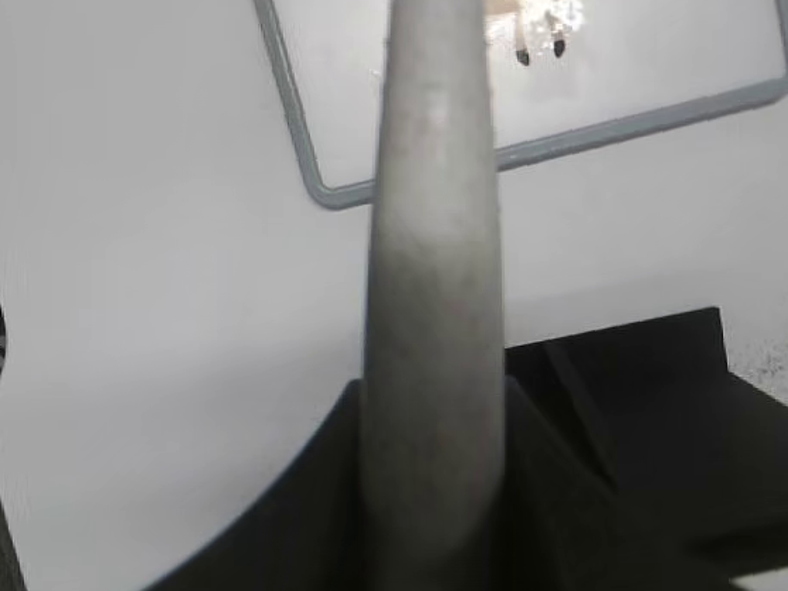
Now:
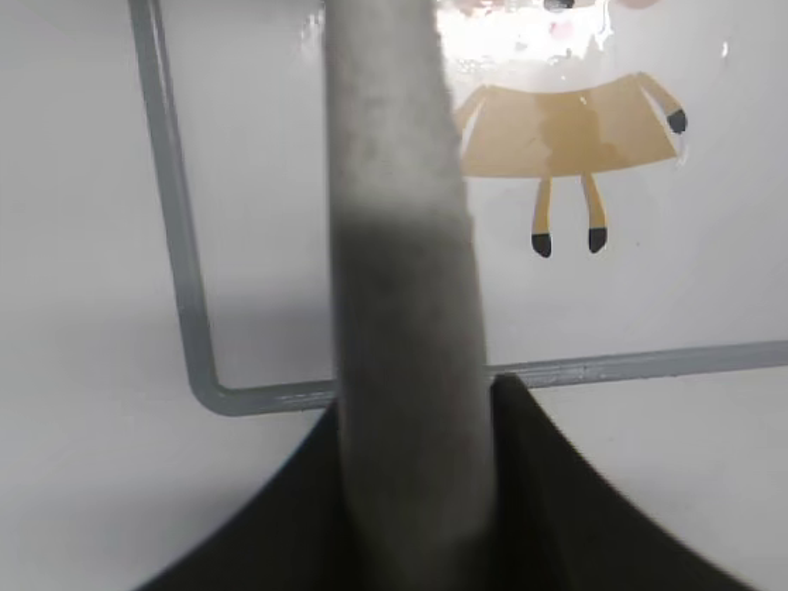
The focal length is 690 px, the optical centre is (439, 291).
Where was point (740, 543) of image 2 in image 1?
[687, 252]
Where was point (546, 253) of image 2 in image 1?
[526, 62]
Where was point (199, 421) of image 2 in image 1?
[311, 215]
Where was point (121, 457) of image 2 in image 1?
[263, 247]
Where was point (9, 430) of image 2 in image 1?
[186, 238]
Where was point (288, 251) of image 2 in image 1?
[357, 85]
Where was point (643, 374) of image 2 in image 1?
[603, 138]
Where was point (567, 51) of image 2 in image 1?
out of view
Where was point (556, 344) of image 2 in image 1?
[542, 125]
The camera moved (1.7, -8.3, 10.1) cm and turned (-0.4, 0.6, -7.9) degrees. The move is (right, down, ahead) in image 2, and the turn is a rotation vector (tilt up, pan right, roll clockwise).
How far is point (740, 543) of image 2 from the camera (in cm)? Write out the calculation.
Match in image 1: (687, 252)
Lens distortion: small
Without the rotation = (687, 252) rotated by (0.4, -0.6, 7.9) degrees = (682, 281)
Disparity in y = 281 - 543 = -262 px
Pixels from centre = 281 - 291 = -10 px
Depth = (focal length * move down - pixels from centre * move ahead) / disparity = (690 * (-8.3) - (-10) * 10.1) / (-262) = (-5727 - (-101)) / (-262) = -5626 / (-262) = 21.5 cm
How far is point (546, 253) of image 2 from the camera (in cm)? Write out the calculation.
Match in image 1: (526, 62)
Lens distortion: small
Without the rotation = (526, 62) rotated by (0.4, -0.6, 7.9) degrees = (550, 71)
Disparity in y = 71 - 253 = -182 px
Pixels from centre = 71 - 291 = -220 px
Depth = (focal length * move down - pixels from centre * move ahead) / disparity = (690 * (-8.3) - (-220) * 10.1) / (-182) = (-5727 - (-2222)) / (-182) = -3505 / (-182) = 19.3 cm
